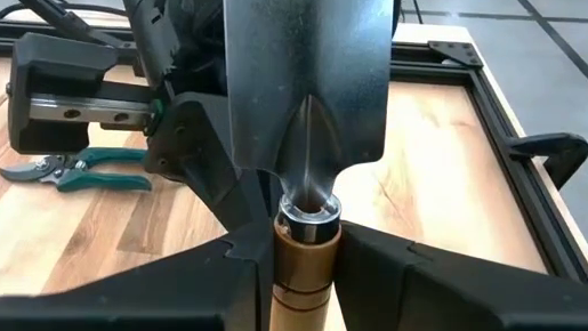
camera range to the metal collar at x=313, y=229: 9.0 centimetres.
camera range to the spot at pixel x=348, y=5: 9.1 centimetres.
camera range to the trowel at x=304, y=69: 9.2 centimetres.
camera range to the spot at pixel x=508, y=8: 273.8 centimetres.
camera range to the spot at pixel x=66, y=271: 28.4 centimetres.
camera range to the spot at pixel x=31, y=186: 34.1 centimetres.
